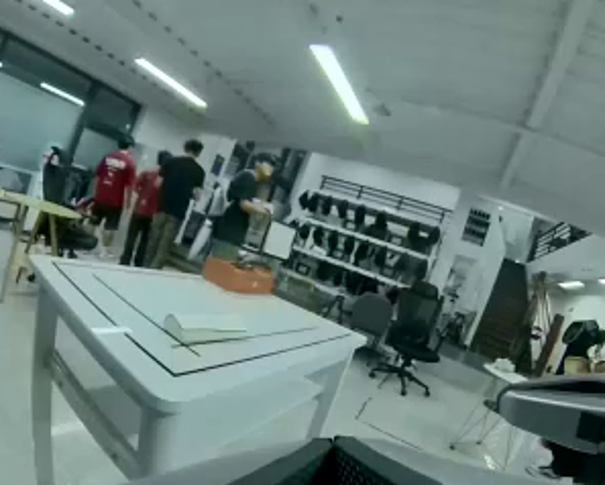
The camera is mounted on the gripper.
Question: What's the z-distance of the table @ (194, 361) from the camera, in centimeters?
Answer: Around 43.2 centimeters.

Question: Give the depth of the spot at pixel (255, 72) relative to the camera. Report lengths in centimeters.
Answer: Around 367.7 centimeters.

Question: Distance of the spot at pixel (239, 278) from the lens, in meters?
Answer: Around 1.029 meters.

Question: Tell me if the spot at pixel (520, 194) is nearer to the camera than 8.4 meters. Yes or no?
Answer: Yes.

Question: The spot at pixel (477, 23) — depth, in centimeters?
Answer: Around 175.9 centimeters.

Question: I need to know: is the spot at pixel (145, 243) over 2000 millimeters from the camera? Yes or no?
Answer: Yes.

